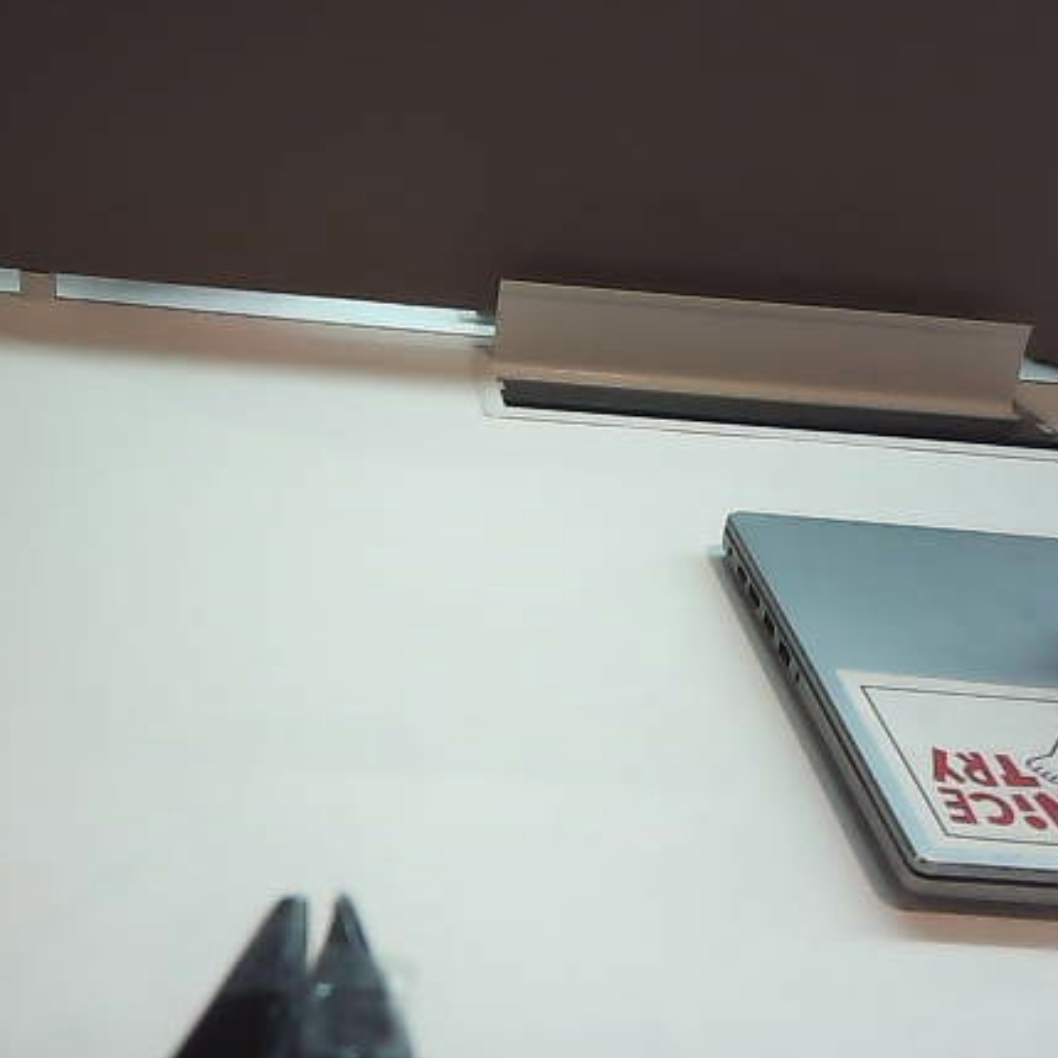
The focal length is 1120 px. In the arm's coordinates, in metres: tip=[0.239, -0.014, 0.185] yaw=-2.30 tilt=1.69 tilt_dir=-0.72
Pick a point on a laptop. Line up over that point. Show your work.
Laptop: at (1014, 770)
Spot straight below the gripper: below the picture
Gap right in the picture ≈ 0.215 m
Gap up in the picture ≈ 0.240 m
Picture right, in the arm's axes = (cos(yaw), sin(yaw)) = (cos(-2.30), sin(-2.30)) = (-0.666, -0.746)
Picture up, in the arm's axes = (-sin(yaw), cos(yaw)) = (0.746, -0.666)
Move = gap right * picture right + gap up * picture up = 0.215 * (-0.666, -0.746) + 0.240 * (0.746, -0.666) = (0.036, -0.320) m
New position = tip + move = (0.239, -0.014) + (0.036, -0.320) = (0.275, -0.334) m
Distance to move = sqrt(0.036^2 + (-0.320)^2) = 0.322 m
Lined up already (within 0.02 m)? 0.322 >= 0.02, so no
